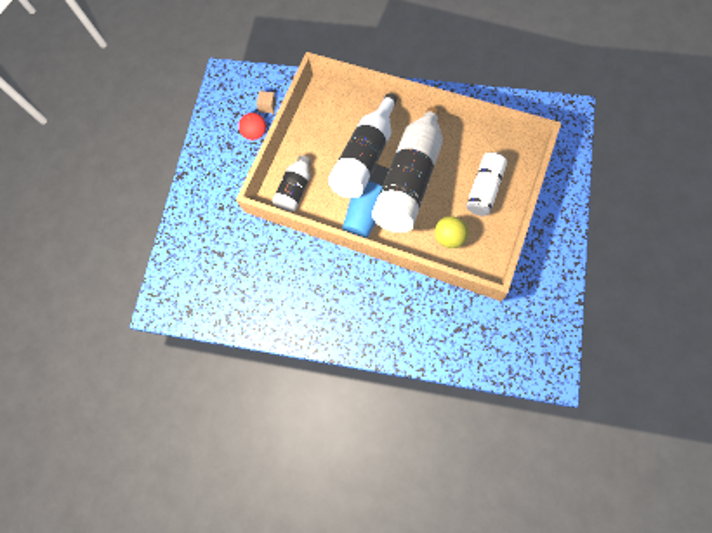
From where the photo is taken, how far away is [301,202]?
1.34m

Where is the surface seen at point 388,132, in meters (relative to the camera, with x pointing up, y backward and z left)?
(0.293, -1.279, -0.069)

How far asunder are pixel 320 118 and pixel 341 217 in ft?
0.85

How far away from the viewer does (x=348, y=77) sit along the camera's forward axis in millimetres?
1384

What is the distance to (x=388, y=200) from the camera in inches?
46.02

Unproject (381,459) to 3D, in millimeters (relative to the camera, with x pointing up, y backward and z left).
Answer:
(-557, -1760, -72)

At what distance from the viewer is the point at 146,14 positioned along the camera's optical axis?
2.28 metres

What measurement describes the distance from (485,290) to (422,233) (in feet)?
0.61

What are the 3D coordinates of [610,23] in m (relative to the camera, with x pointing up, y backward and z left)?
(0.877, -2.112, -0.915)

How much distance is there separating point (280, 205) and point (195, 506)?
3.250ft

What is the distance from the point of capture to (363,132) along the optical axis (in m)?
1.24

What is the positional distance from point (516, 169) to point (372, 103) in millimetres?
370

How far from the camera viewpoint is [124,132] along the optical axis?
2.13 metres

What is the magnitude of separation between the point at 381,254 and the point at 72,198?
4.474 feet

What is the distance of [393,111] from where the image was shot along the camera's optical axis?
1387mm

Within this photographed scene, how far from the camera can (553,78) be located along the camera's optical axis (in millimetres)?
2067

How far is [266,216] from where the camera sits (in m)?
1.30

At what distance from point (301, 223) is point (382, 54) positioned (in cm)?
114.8
